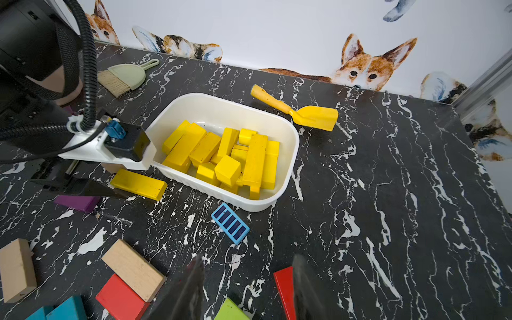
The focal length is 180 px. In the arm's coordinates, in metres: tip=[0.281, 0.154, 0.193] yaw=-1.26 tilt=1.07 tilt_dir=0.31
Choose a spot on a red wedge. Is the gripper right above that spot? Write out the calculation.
Red wedge: at (284, 291)
Spot straight below the gripper: (249, 284)
Gap right in the image ≈ 0.045 m
Gap up in the image ≈ -0.007 m
Image right, in the arm's axes = (cos(yaw), sin(yaw)) = (cos(-1.26), sin(-1.26)) = (0.306, -0.952)
Image up, in the arm's axes = (-sin(yaw), cos(yaw)) = (0.952, 0.306)
Move = gap right × image right + gap up × image up = 0.045 × (0.306, -0.952) + (-0.007) × (0.952, 0.306) = (0.007, -0.045) m
Target = tip + move = (0.281, 0.154) + (0.007, -0.045) = (0.288, 0.109) m
Distance to move = √(0.007² + (-0.045)²) = 0.046 m
Lined up (within 0.02 m)? 0.046 ≥ 0.02, so no
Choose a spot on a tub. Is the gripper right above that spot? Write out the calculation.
Tub: at (294, 155)
Spot straight below the gripper: (249, 284)
Gap right in the image ≈ 0.067 m
Gap up in the image ≈ 0.154 m
Image right, in the arm's axes = (cos(yaw), sin(yaw)) = (cos(-1.26), sin(-1.26)) = (0.306, -0.952)
Image up, in the arm's axes = (-sin(yaw), cos(yaw)) = (0.952, 0.306)
Move = gap right × image right + gap up × image up = 0.067 × (0.306, -0.952) + 0.154 × (0.952, 0.306) = (0.167, -0.017) m
Target = tip + move = (0.281, 0.154) + (0.167, -0.017) = (0.448, 0.137) m
Distance to move = √(0.167² + (-0.017)²) = 0.168 m
Lined up (within 0.02 m)? 0.168 ≥ 0.02, so no
